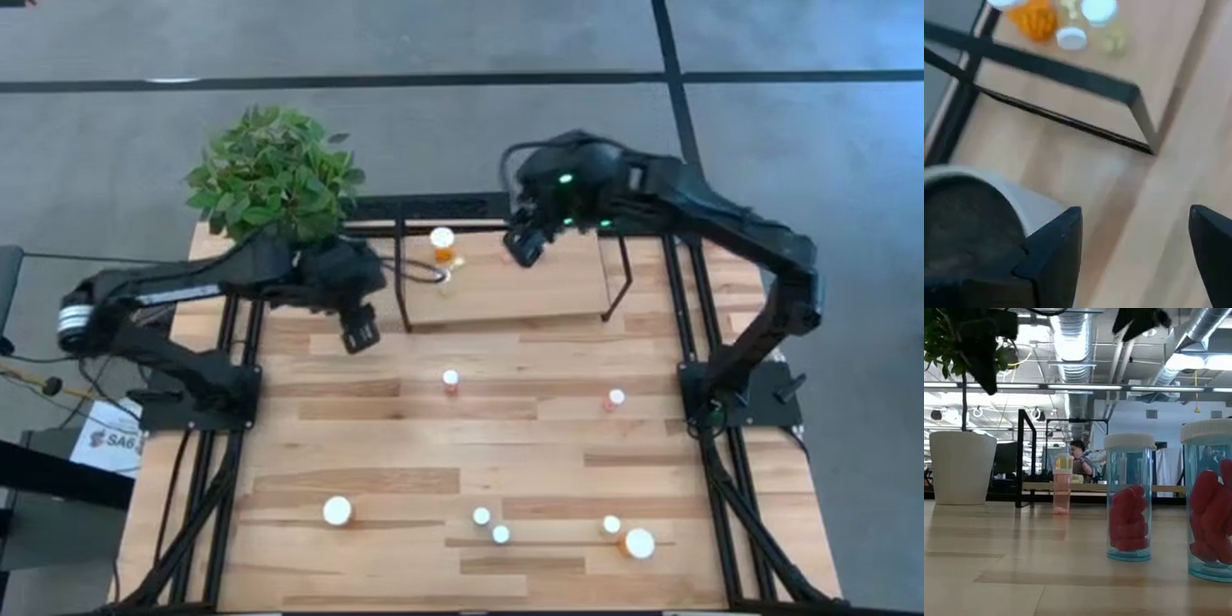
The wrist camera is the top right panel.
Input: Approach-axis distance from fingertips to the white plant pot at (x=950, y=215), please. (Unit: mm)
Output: 96mm
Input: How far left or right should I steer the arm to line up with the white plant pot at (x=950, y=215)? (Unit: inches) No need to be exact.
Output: Left by 5in
